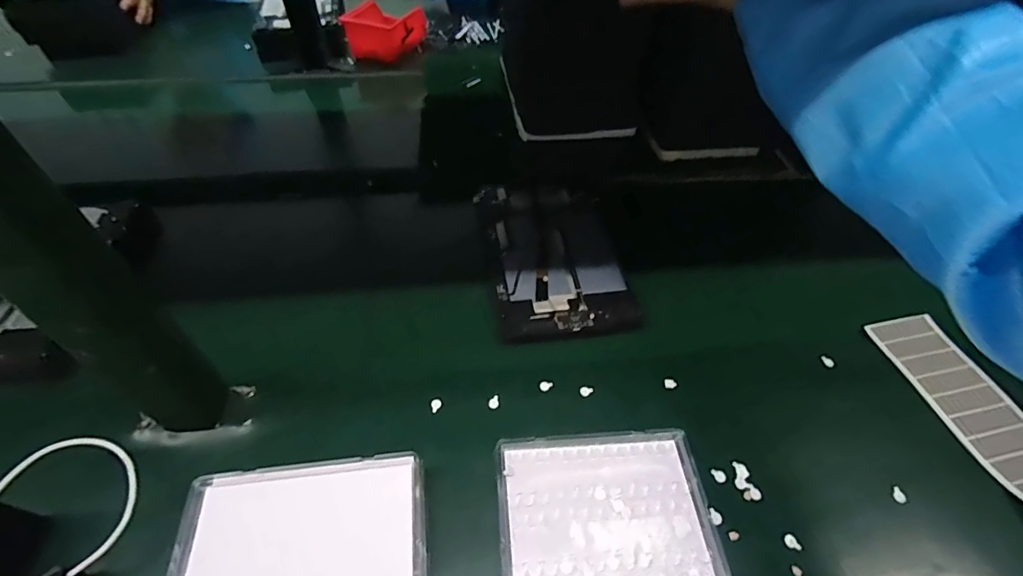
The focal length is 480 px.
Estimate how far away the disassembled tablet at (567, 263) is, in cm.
57.3
